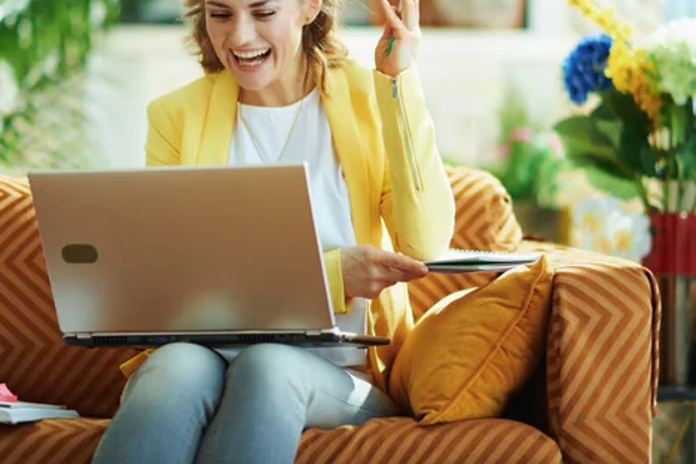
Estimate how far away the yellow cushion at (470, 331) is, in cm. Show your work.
Edges: (546, 257), (421, 423)
Physical size ≈ 31.5 cm
Size in pixels = √((546 − 421)² + (423 − 257)²) = 208 px
Focal length ≈ 2120 px
Depth = focal length × physical size / size in pixels = 2120 × 31.5 / 208 = 321.1 cm
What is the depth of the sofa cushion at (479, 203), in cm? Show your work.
Edges: (483, 170), (483, 250)
Physical size ≈ 14.7 cm
Size in pixels = 250 − 170 = 80 px
Depth = focal length × physical size / size in pixels = 2120 × 14.7 / 80 = 389.6 cm
